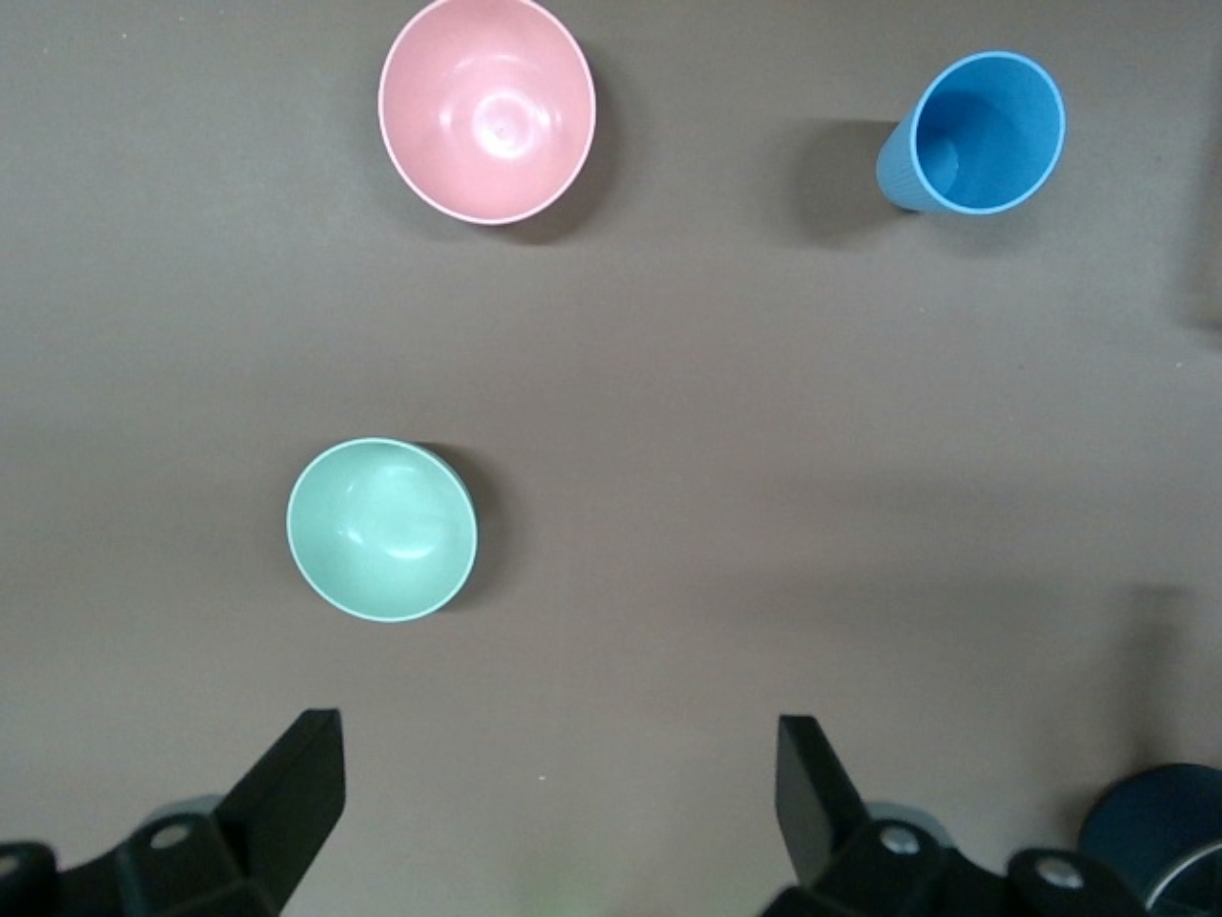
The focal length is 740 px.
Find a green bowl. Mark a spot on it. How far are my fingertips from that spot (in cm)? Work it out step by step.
Where the fingertips would meet: at (567, 730), depth ≈ 16.4 cm
Green bowl: at (379, 511), depth ≈ 57.1 cm
Ahead = object depth - fingertip depth = 57.1 - 16.4 = 40.7 cm
Right of the fingertips ≈ -17.2 cm
Down from the fingertips ≈ -2.1 cm
Straight-line distance = √(ahead² + right² + down²) = √(40.7² + (-17.2)² + (-2.1)²) = 44.2 cm
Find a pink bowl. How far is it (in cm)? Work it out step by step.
Pixel: (485, 94)
Edge pixels: (380, 111), (594, 111)
Size in the image = 594 - 380 = 214 px
Actual size ≈ 13.6 cm
Distance from the camera = focal length × actual size / size in the image = 740 × 13.6 / 214 = 47.0 cm
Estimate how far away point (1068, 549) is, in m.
0.56
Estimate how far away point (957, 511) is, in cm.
55.3
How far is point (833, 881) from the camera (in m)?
0.10
